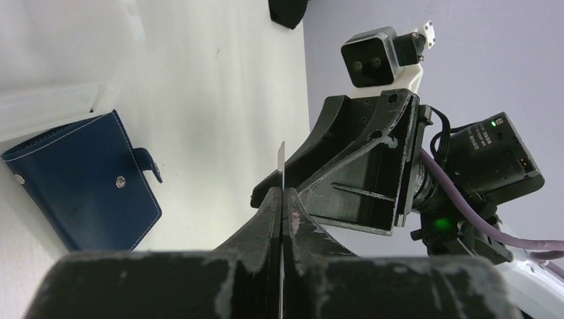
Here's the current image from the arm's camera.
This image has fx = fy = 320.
the spot at 428,120 distance from lens: 21.9 cm.
camera range to the spot at 77,95: 18.7 cm.
depth at the spot at 260,23: 52.0 cm.
nearest pick (the spot at 69,139, the spot at 253,106): The spot at 69,139.
the spot at 114,8 distance from viewpoint: 26.0 cm.
Euclidean distance the spot at 428,120 to the spot at 114,8: 26.4 cm.
